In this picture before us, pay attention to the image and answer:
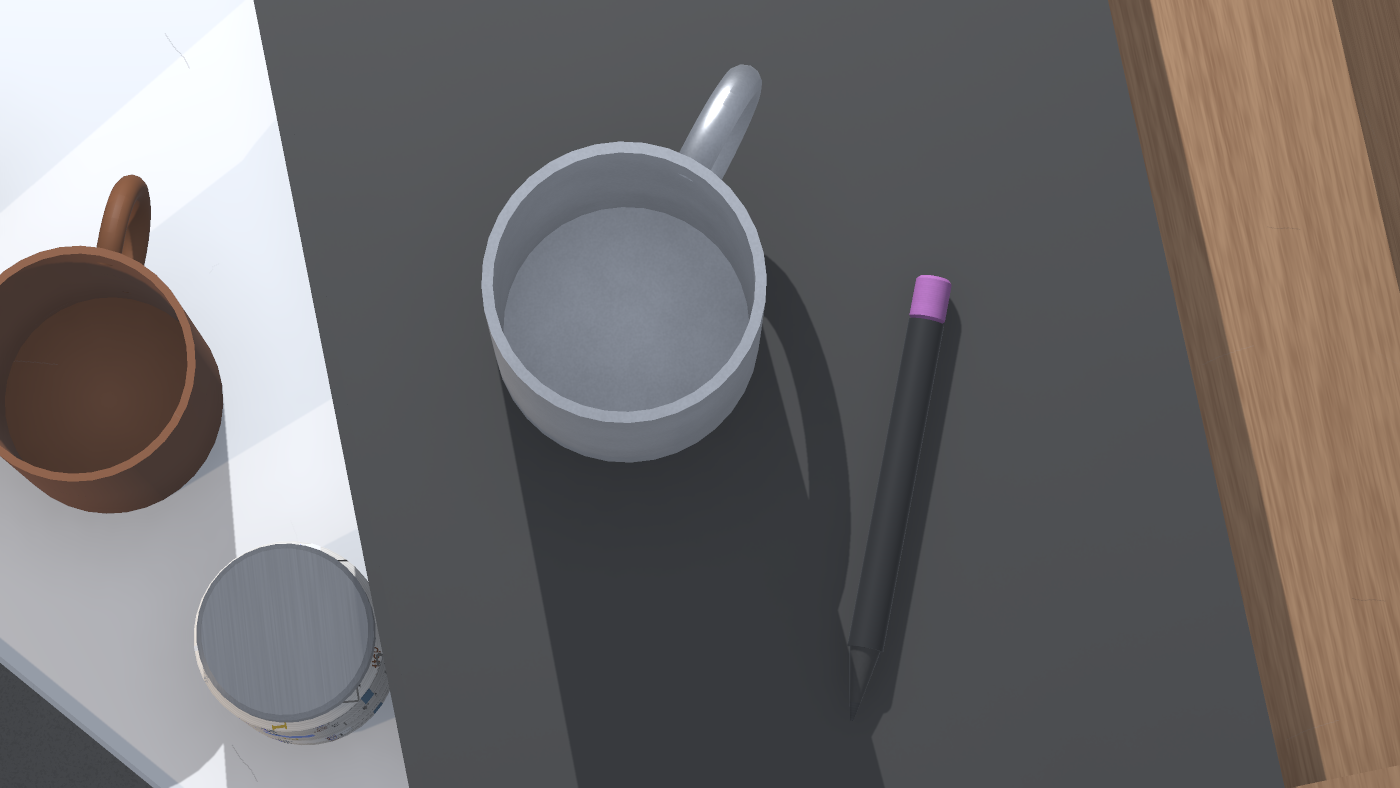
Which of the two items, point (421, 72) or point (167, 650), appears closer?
point (421, 72)

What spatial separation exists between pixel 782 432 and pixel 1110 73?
0.141 metres

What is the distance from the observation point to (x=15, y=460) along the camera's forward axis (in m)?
1.648

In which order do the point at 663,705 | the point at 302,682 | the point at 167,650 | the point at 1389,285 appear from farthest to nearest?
the point at 167,650, the point at 302,682, the point at 1389,285, the point at 663,705

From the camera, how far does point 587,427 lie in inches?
47.26

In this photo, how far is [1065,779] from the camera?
4.112ft

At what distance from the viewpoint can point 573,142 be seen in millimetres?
1277

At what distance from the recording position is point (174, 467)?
5.601ft

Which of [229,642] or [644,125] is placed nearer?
[644,125]

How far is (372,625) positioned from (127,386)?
180 millimetres

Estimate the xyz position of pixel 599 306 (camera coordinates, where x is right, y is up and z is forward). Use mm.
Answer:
(-29, 25, 1267)

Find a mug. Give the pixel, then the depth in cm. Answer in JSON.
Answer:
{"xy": [631, 288], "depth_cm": 126.8}

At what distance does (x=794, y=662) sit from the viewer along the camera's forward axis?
1257 millimetres

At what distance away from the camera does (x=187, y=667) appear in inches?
68.66

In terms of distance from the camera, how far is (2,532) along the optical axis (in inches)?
68.92

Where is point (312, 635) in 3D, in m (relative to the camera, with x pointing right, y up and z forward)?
(-0.142, -0.089, 1.636)

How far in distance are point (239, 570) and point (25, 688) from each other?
1079 millimetres

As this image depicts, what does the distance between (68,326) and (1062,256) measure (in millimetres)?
599
